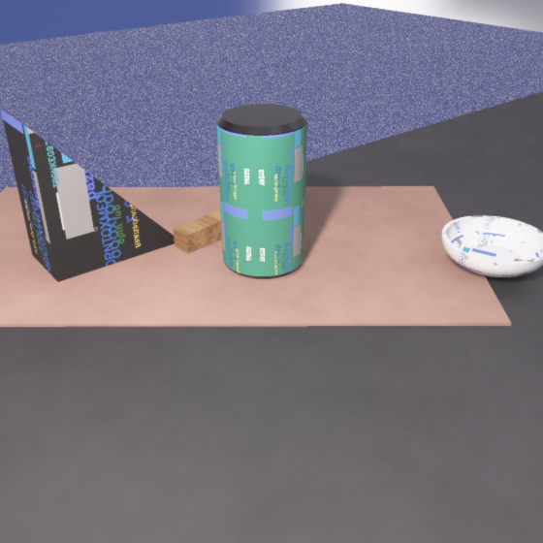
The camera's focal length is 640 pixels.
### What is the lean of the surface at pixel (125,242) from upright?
0°

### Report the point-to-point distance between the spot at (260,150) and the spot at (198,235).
5 inches

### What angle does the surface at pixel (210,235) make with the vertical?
0°

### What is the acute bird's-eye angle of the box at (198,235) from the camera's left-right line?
46°

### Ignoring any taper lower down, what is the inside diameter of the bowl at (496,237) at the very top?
3 inches

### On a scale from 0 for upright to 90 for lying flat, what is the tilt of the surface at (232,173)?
0°

